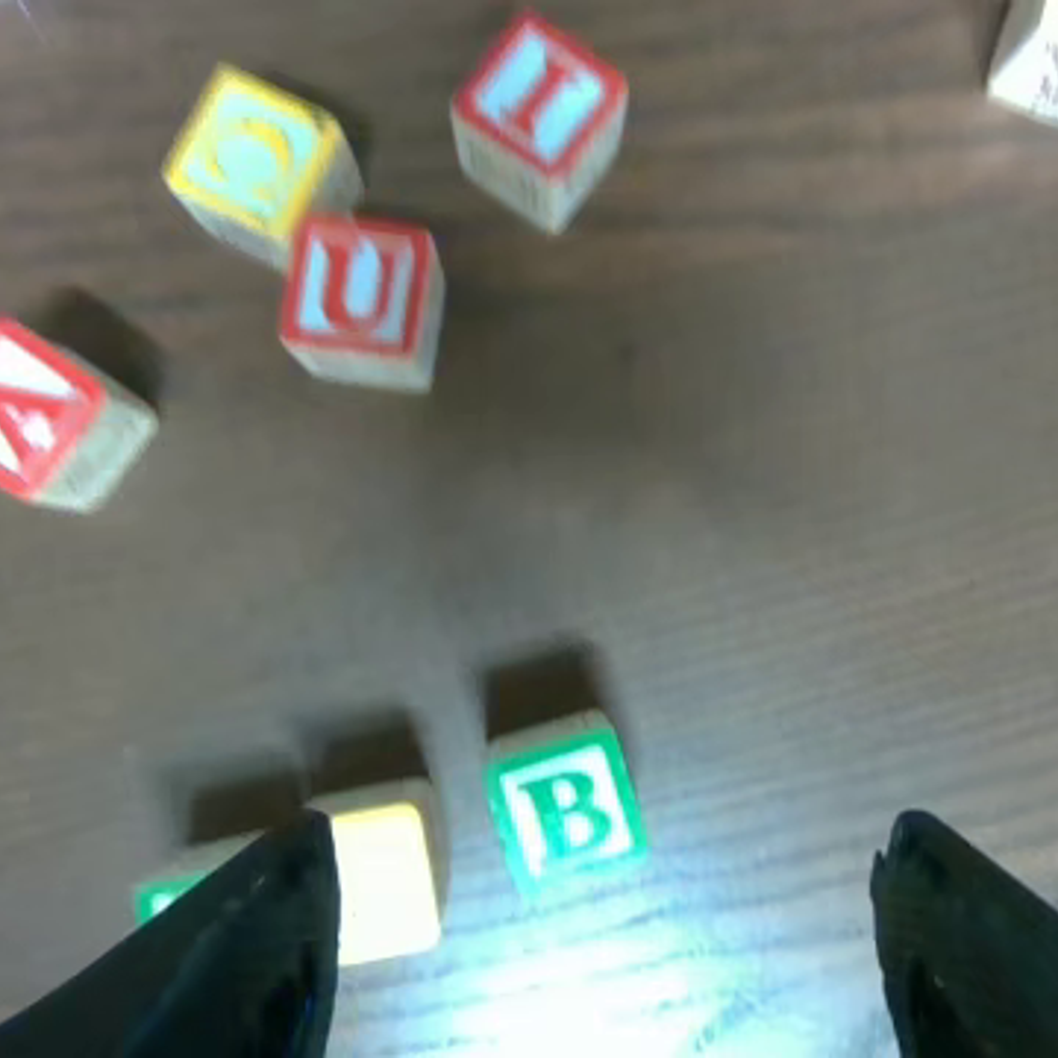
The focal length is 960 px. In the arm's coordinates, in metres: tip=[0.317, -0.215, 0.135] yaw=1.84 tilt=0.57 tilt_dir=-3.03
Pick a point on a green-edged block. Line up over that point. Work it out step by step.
Green-edged block: at (565, 806)
Spot straight below the gripper: (544, 739)
Error right in the image: about 0.004 m
Error up in the image: about -0.015 m
Image right, in the arm's axes = (cos(yaw), sin(yaw)) = (cos(1.84), sin(1.84)) = (-0.266, 0.964)
Image up, in the arm's axes = (-sin(yaw), cos(yaw)) = (-0.964, -0.266)
Move = error right * image right + error up * image up = 0.004 * (-0.266, 0.964) + (-0.015) * (-0.964, -0.266) = (0.013, 0.008) m
New position = tip + move = (0.317, -0.215) + (0.013, 0.008) = (0.330, -0.207) m
Length of the move = sqrt(0.013^2 + 0.008^2) = 0.015 m
Lined up already (within 0.02 m)? 0.015 < 0.02, so yes
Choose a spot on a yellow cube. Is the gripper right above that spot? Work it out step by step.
Yellow cube: at (263, 166)
Spot straight below the gripper: (544, 739)
Error right in the image: about -0.064 m
Error up in the image: about 0.125 m
Image right, in the arm's axes = (cos(yaw), sin(yaw)) = (cos(1.84), sin(1.84)) = (-0.266, 0.964)
Image up, in the arm's axes = (-sin(yaw), cos(yaw)) = (-0.964, -0.266)
Move = error right * image right + error up * image up = -0.064 * (-0.266, 0.964) + 0.125 * (-0.964, -0.266) = (-0.103, -0.095) m
New position = tip + move = (0.317, -0.215) + (-0.103, -0.095) = (0.214, -0.310) m
Length of the move = sqrt((-0.103)^2 + (-0.095)^2) = 0.140 m
Lined up (within 0.02 m)? 0.140 >= 0.02, so no
